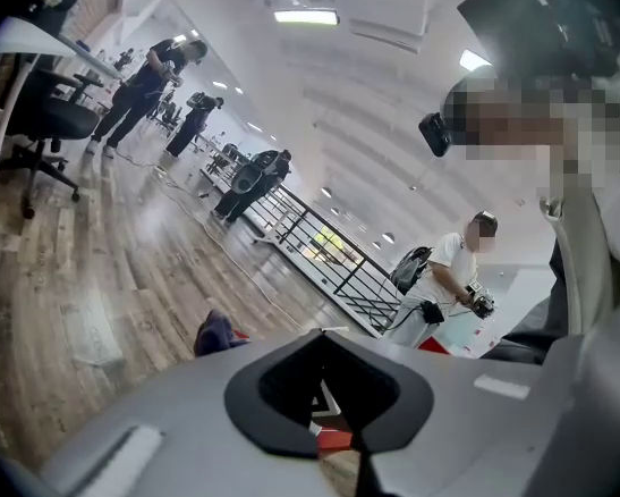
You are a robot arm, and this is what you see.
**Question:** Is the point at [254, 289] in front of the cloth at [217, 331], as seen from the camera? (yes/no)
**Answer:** No

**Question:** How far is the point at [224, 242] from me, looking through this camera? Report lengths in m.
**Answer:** 1.91 m

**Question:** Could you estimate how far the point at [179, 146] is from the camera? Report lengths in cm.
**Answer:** 275 cm

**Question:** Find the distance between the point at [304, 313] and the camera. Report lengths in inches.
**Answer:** 74 in

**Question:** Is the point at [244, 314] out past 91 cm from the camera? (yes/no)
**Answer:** Yes

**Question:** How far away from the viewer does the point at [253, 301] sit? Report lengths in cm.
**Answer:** 140 cm

